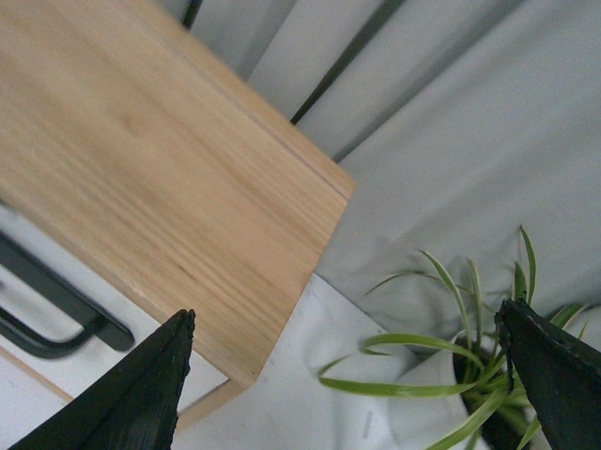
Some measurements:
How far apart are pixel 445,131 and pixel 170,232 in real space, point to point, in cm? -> 30.2
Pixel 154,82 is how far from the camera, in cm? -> 30.4
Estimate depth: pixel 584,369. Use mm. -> 73
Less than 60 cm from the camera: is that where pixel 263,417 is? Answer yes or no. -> Yes.
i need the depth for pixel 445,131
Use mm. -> 390
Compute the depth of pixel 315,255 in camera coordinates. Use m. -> 0.293
